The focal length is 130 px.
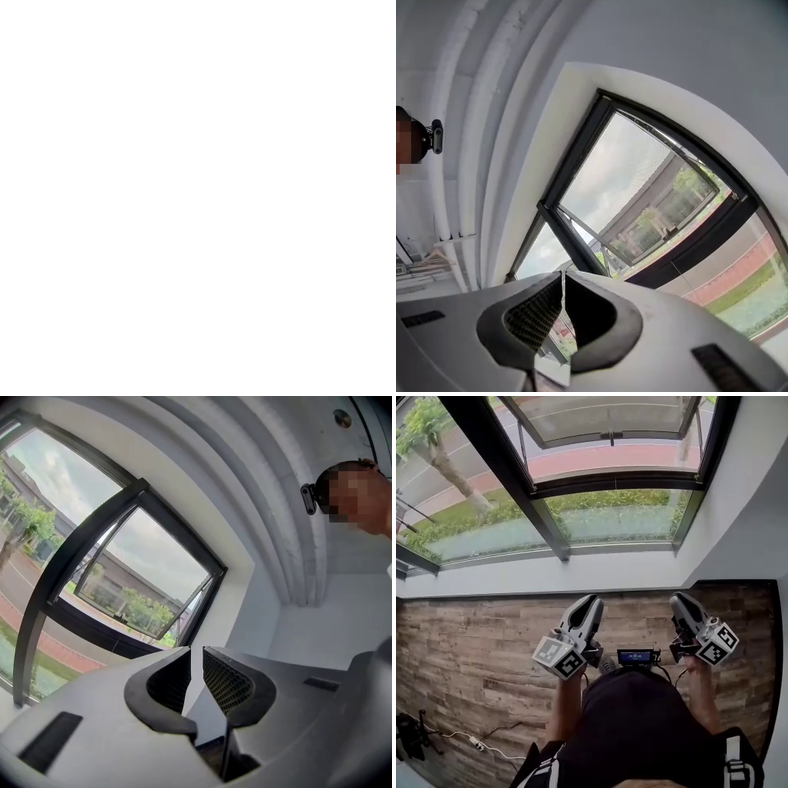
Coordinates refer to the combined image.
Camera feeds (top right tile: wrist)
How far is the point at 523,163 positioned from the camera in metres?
0.671

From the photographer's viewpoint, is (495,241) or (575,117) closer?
(575,117)

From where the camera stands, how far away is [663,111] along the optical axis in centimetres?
49.5

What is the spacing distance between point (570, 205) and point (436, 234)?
48.63 inches

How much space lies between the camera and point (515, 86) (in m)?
0.548

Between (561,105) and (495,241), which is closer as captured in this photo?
(561,105)

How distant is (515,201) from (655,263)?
0.892m

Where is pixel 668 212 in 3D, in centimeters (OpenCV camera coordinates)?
(48.3, 9.7, 82.6)

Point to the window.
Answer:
[658,198]

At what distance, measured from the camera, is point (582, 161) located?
0.851 m

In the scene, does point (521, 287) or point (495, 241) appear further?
point (495, 241)

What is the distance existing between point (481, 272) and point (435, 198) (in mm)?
1601

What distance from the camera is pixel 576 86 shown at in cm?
58.9

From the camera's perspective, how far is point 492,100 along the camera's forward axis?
0.525 meters

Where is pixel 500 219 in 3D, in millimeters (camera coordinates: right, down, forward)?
(-726, 186, 905)

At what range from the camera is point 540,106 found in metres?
0.573

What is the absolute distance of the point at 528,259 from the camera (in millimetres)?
1472

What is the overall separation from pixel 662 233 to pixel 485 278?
258.8cm
